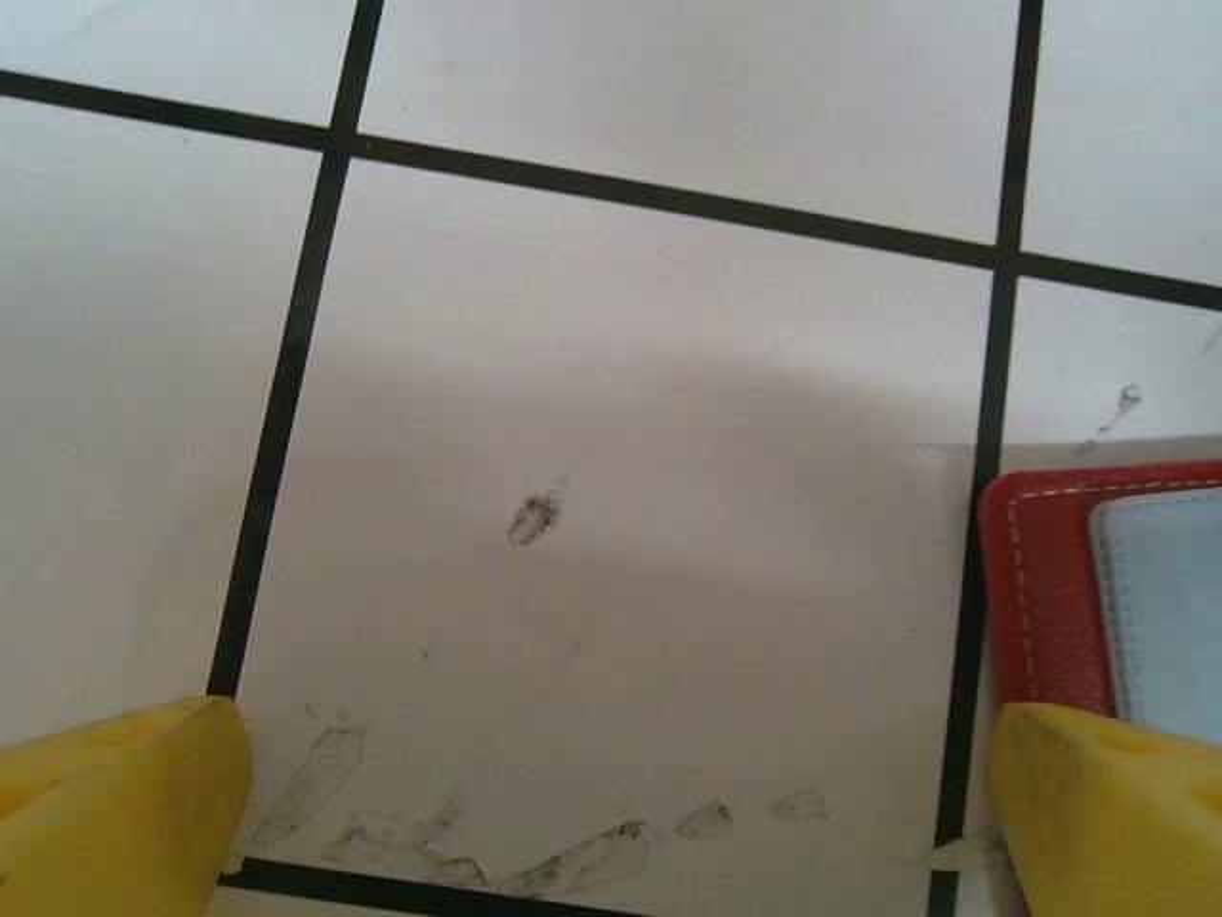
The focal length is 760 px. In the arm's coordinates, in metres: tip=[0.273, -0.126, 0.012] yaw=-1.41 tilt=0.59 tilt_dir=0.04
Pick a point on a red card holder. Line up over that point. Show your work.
Red card holder: pixel (1045, 619)
Where the gripper would land: (613, 724)
Offset right in the image ≈ 0.059 m
Offset up in the image ≈ 0.014 m
Image right, in the arm's axes = (cos(yaw), sin(yaw)) = (cos(-1.41), sin(-1.41)) = (0.160, -0.987)
Image up, in the arm's axes = (-sin(yaw), cos(yaw)) = (0.987, 0.160)
Move = offset right × image right + offset up × image up = 0.059 × (0.160, -0.987) + 0.014 × (0.987, 0.160) = (0.023, -0.056) m
New position = tip + move = (0.273, -0.126) + (0.023, -0.056) = (0.296, -0.182) m
Distance to move = √(0.023² + (-0.056)²) = 0.061 m
Lined up before moving (within 0.02 m)? 0.061 ≥ 0.02, so no
